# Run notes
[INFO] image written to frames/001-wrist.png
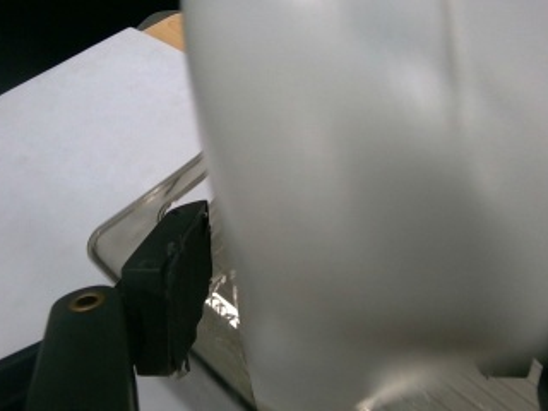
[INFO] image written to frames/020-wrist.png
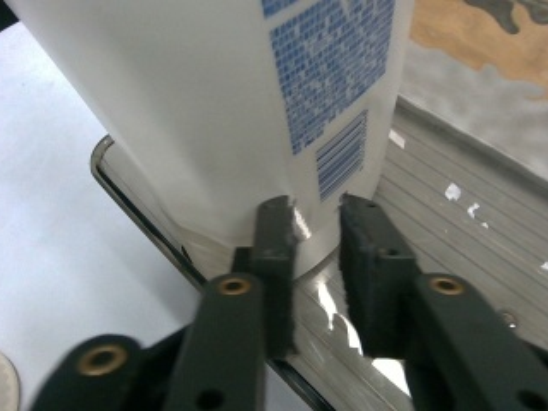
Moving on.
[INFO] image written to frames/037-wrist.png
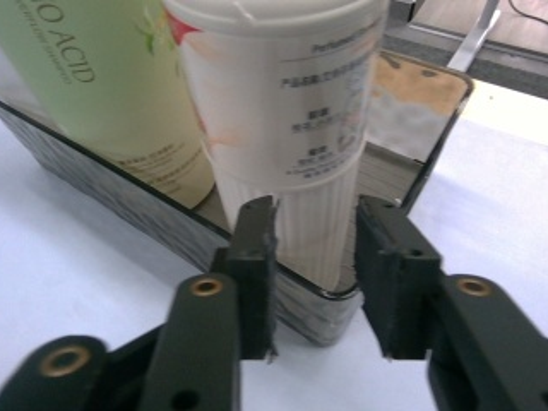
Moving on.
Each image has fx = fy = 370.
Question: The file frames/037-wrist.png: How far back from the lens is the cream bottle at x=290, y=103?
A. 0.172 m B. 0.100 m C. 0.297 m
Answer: B.

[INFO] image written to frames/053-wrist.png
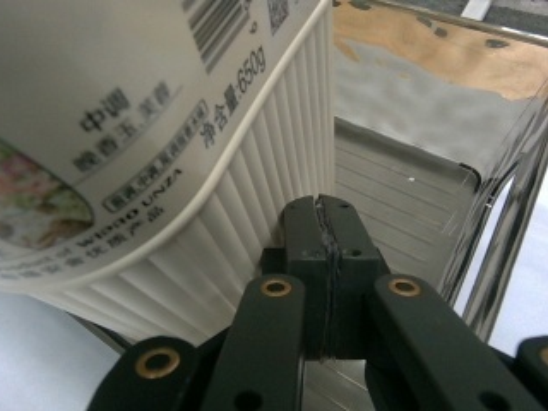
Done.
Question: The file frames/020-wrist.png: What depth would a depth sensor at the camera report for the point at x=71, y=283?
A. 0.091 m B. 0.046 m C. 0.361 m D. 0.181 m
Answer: D.

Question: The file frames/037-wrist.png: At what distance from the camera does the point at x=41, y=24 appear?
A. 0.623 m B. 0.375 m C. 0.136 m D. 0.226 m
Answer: C.

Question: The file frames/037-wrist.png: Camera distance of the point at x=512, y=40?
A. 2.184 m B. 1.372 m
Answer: B.

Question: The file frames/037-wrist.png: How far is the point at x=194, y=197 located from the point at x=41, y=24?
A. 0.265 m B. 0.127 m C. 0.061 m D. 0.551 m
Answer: B.

